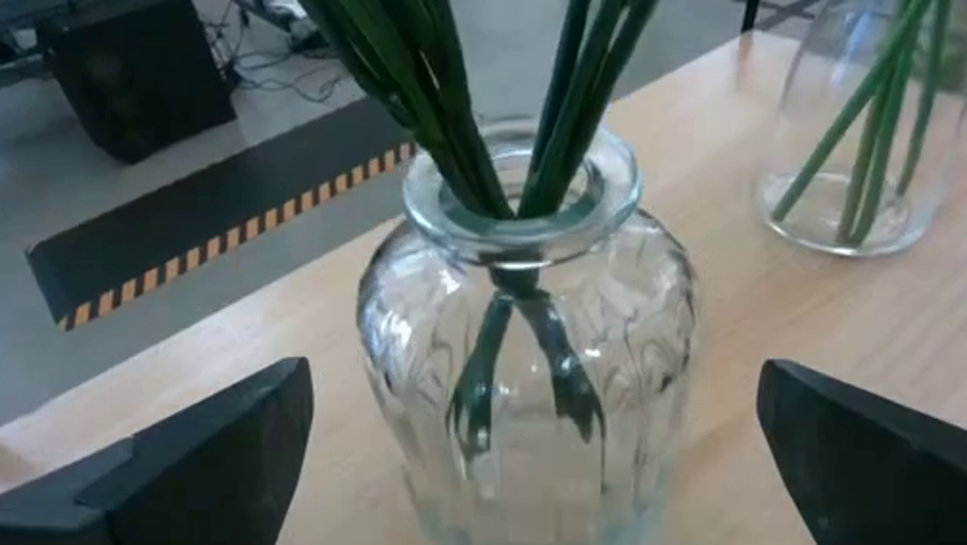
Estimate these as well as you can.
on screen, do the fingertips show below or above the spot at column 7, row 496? In the image, the fingertips are above the spot at column 7, row 496.
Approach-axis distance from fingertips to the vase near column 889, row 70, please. Around 87 mm forward.
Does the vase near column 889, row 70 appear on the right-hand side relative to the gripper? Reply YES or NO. YES.
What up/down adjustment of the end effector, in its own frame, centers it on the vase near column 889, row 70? The gripper should go 51 mm up.
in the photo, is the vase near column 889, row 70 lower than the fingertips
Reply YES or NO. NO.
